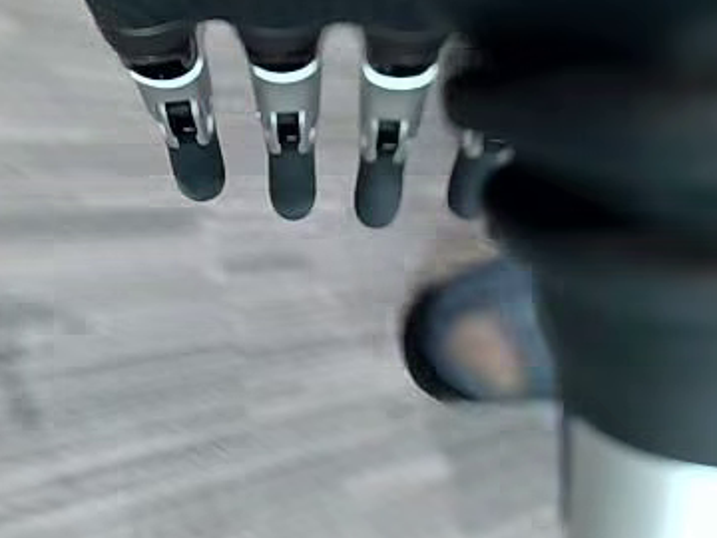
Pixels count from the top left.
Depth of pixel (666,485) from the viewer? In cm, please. 6.0 centimeters.
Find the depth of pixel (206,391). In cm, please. 63.7 centimeters.
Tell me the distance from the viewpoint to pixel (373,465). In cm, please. 71.2 centimeters.
